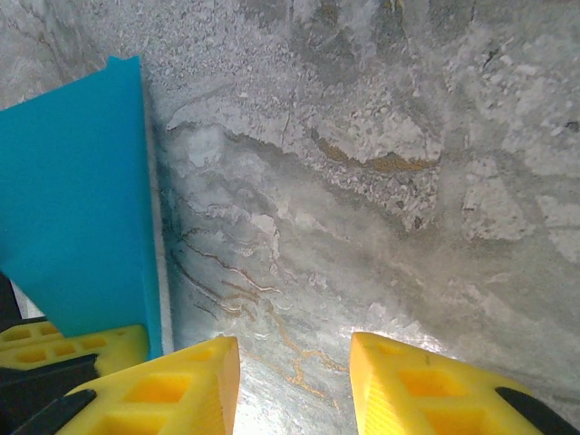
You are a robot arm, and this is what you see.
From this vantage point, how far off is the spot at (140, 333) in m? Just the number. 0.176
Please tell me whether the spot at (537, 24) or the spot at (220, 182) is farther from the camera. spot at (220, 182)
Guess how far the marble tabletop at pixel (408, 181) is from the lens. Give it in m. Just the number. 0.096
How far is the spot at (181, 134) from me, looking through this camera in m? Just the number. 0.155
Estimate the distance between the camera and the spot at (372, 396). Give it in m. Just the number. 0.073
Which is closer to the camera if you compare the spot at (376, 200) and the spot at (544, 325)? spot at (544, 325)
